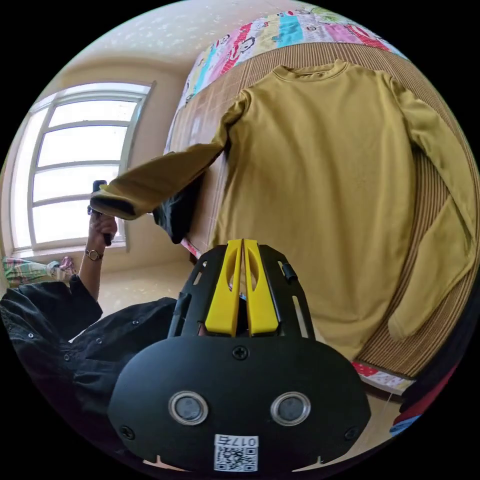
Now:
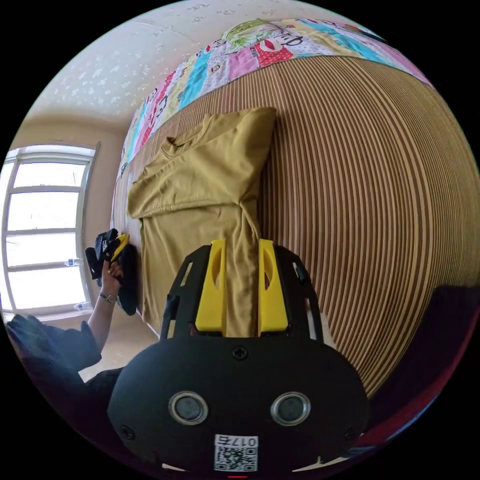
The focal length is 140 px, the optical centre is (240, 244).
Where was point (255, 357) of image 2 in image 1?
on the gripper
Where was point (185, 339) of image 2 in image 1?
on the gripper
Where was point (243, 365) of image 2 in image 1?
on the gripper
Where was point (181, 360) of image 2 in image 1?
on the gripper
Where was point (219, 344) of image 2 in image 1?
on the gripper
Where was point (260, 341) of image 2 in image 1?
on the gripper
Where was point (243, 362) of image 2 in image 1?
on the gripper
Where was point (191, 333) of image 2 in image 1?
on the gripper
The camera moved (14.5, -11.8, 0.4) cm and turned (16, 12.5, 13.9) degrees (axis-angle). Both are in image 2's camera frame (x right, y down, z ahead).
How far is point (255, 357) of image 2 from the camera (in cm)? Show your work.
In image 1: it moves with the camera, so can't triangulate
Depth ≈ 4.2 cm
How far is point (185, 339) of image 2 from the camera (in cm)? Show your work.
In image 1: it moves with the camera, so can't triangulate
Depth ≈ 4.7 cm
